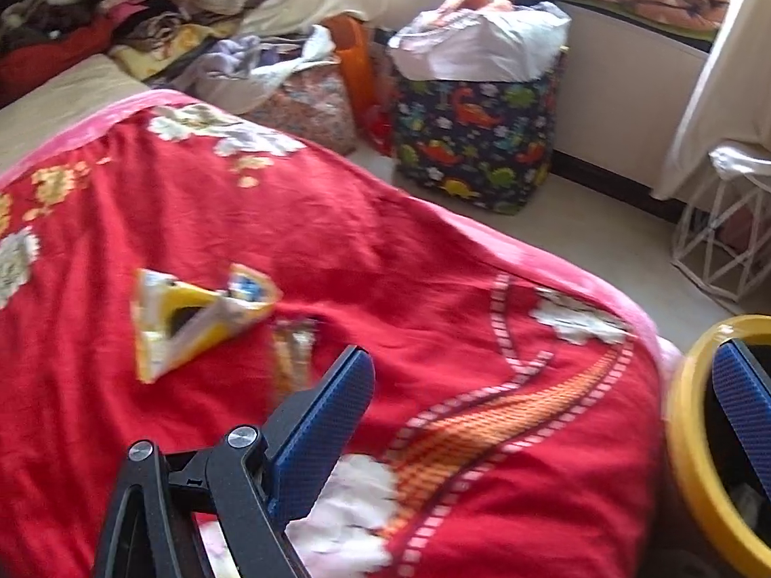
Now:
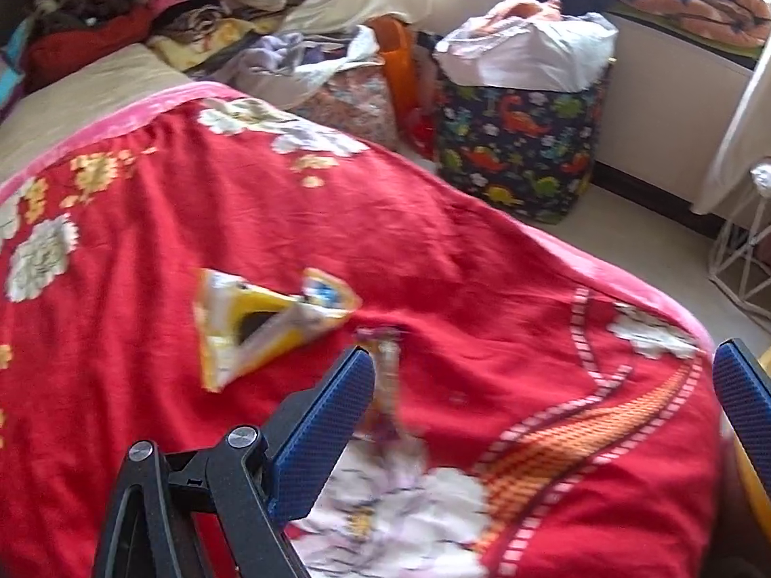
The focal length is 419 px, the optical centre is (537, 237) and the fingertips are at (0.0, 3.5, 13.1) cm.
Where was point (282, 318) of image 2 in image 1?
[207, 313]
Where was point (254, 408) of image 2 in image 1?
[186, 399]
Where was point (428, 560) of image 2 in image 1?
[337, 544]
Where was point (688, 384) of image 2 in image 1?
[615, 370]
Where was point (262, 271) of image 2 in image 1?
[197, 269]
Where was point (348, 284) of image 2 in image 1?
[272, 278]
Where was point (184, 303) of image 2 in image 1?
[126, 303]
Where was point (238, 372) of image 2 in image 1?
[170, 364]
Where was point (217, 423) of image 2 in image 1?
[153, 414]
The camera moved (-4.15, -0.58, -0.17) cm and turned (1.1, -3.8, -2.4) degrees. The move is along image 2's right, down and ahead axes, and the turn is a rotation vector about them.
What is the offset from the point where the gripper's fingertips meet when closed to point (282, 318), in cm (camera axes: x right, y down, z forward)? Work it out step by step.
In image 1: (207, 313)
Lens distortion: too large to triangulate
Depth by eye ≈ 20.9 cm
Right of the camera ≈ -15.0 cm
Down from the camera ≈ 4.8 cm
From the fingertips = (right, down, depth) − fingertips = (-15.0, 4.8, 20.9) − (0.0, 3.5, 13.1) = (-15.0, 1.3, 7.8) cm
Between the fingers? no
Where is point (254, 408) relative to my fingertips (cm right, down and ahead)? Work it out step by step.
In image 1: (186, 399)
Lens distortion: too large to triangulate
Depth by eye ≈ 17.9 cm
Right of the camera ≈ -15.8 cm
Down from the camera ≈ 9.6 cm
From the fingertips = (right, down, depth) − fingertips = (-15.8, 9.6, 17.9) − (0.0, 3.5, 13.1) = (-15.8, 6.1, 4.8) cm
Between the fingers? no
